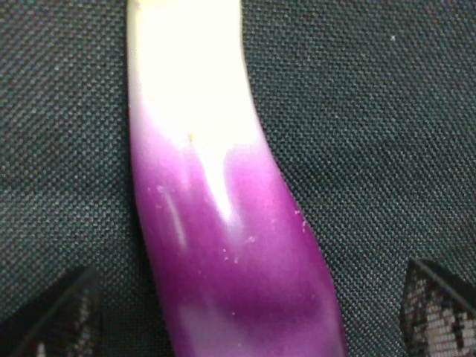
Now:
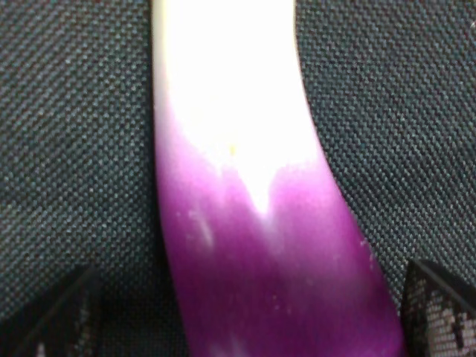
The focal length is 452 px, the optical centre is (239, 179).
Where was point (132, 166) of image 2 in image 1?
[110, 156]
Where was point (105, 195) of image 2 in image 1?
[88, 181]
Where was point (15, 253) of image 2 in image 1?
[10, 231]
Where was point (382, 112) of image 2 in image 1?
[319, 111]
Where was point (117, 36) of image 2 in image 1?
[98, 48]
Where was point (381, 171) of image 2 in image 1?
[320, 159]
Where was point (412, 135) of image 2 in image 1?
[344, 130]
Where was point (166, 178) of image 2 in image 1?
[139, 162]
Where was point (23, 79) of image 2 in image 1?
[19, 83]
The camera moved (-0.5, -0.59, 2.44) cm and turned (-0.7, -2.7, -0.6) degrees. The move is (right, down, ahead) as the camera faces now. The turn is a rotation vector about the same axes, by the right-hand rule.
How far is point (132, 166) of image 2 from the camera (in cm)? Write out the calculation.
Same point in image 1: (110, 156)
Lens distortion: small
Corrected for the turn = (110, 156) rotated by (0.7, 2.7, 0.6) degrees = (133, 150)
Parallax in y = 150 - 166 = -16 px
Pixels from centre = 150 - 179 = -29 px
Depth = (focal length * move down - pixels from centre * move ahead) / parallax = (452 * (-0.59) - (-29) * 2.44) / (-16) = (-266.68 - (-70.76)) / (-16) = -195.92 / (-16) = 12.2 cm
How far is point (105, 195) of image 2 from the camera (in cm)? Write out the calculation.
Same point in image 1: (88, 181)
Lens distortion: small
Corrected for the turn = (88, 181) rotated by (0.7, 2.7, 0.6) degrees = (111, 174)
Parallax in y = 174 - 195 = -21 px
Pixels from centre = 174 - 179 = -5 px
Depth = (focal length * move down - pixels from centre * move ahead) / parallax = (452 * (-0.59) - (-5) * 2.44) / (-21) = (-266.68 - (-12.2)) / (-21) = -254.48 / (-21) = 12.1 cm
